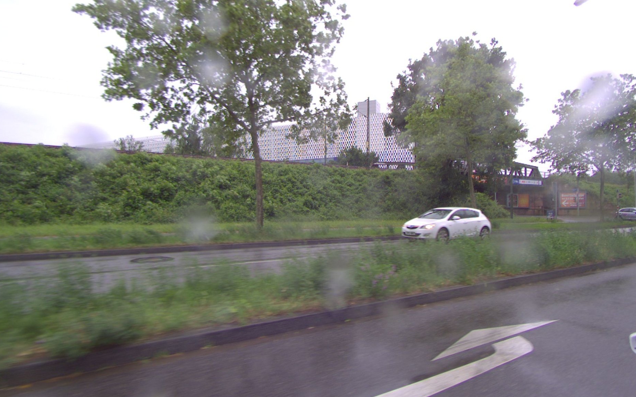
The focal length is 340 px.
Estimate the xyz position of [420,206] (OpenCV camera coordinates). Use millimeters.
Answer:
(10863, 814, 35861)

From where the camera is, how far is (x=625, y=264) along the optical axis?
27.2 ft

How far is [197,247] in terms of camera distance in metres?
11.1

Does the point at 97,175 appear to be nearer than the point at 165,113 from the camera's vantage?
No

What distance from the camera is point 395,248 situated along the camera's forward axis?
265 inches

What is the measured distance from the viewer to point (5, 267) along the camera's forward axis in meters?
8.89

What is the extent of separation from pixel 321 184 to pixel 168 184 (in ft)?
44.4

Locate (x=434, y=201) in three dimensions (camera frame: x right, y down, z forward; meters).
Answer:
(11.55, 0.25, 33.56)

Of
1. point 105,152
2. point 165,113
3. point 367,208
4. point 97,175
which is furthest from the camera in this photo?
point 367,208

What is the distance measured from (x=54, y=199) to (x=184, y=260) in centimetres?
1615

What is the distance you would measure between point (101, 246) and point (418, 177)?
122ft

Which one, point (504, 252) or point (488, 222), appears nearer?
point (504, 252)

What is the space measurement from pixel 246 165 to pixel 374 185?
45.1ft

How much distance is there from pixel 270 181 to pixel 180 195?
8.10 m

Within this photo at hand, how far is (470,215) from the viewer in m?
14.8

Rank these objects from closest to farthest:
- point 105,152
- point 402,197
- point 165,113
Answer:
point 165,113 → point 105,152 → point 402,197

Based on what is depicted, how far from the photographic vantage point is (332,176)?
116 ft

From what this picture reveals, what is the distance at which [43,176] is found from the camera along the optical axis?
72.3 ft

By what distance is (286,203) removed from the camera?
92.8ft

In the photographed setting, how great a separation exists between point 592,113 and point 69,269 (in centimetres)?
3580

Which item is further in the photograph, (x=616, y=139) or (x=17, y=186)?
(x=616, y=139)

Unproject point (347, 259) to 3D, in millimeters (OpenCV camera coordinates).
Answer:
(484, 982, 5663)

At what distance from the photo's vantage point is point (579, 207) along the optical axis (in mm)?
59071
